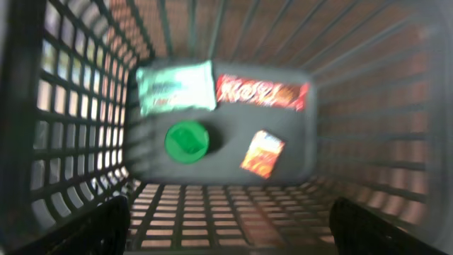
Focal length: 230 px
Is the width of the round green lid greater than 1.4 inches? Answer yes or no. Yes.
The round green lid doesn't move. Which way, right or left, does the small orange-red packet at (263, 153) need to travel in the image to reach it? left
In the image, is the long glossy red wrapper up or down from the small orange-red packet at (263, 153)? up
Which side of the image would the green-and-white packet at (174, 86) move toward on its way to the small orange-red packet at (263, 153), the left or the right? right
In the image, to move the small orange-red packet at (263, 153) to the green-and-white packet at (174, 86), is the direction down or up? up
The green-and-white packet at (174, 86): which way does the long glossy red wrapper have to move to get there, right or left? left
